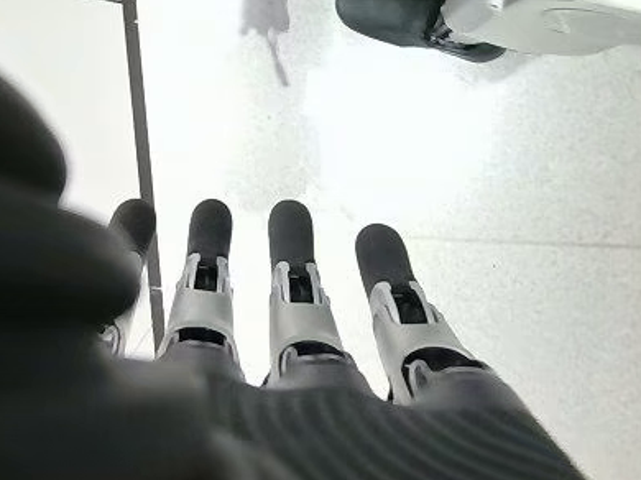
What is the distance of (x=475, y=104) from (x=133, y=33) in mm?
389

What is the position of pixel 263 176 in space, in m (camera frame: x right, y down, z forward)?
(-0.070, -0.080, 0.611)

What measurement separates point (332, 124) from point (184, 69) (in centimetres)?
19.0

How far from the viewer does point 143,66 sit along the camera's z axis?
55.5 centimetres

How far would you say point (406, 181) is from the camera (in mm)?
617

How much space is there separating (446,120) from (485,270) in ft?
0.612

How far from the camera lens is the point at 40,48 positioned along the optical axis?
0.336 meters

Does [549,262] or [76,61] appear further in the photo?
[549,262]

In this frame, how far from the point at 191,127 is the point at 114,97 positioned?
134 mm

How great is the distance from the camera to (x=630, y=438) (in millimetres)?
710

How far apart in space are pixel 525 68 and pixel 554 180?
127mm

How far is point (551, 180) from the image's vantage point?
0.608 meters

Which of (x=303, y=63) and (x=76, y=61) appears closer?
(x=76, y=61)

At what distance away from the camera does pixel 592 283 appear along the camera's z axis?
644 millimetres

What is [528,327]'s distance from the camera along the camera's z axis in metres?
0.671

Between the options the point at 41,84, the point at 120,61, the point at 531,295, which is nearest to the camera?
the point at 41,84

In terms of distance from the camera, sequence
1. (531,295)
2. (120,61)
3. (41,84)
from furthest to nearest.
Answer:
1. (531,295)
2. (120,61)
3. (41,84)

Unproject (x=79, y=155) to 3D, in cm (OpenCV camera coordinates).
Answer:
(-21.4, -7.6, 40.2)

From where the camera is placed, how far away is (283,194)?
0.621 meters

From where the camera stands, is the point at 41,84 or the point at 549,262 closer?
the point at 41,84

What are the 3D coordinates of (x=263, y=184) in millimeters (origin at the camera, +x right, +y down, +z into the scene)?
(-70, -70, 615)

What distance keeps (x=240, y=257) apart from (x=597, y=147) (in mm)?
412

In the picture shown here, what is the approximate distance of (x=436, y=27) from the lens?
505mm
